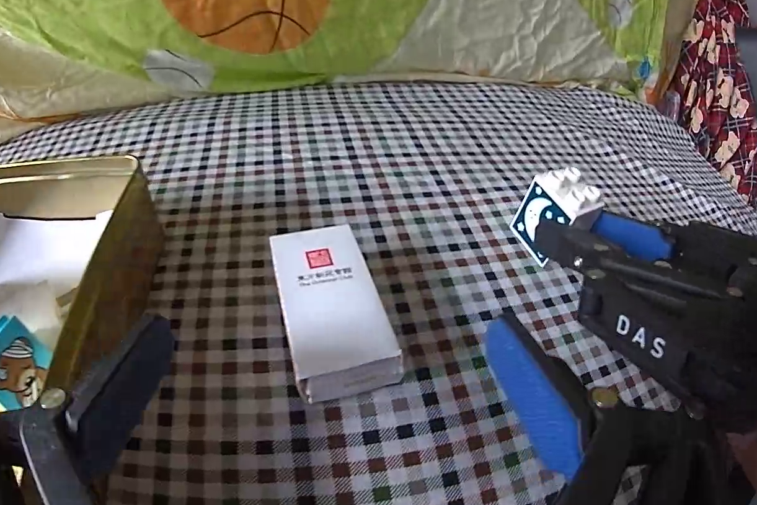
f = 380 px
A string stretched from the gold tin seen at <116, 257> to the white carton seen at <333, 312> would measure 95 mm.
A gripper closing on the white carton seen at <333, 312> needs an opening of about 40 mm.
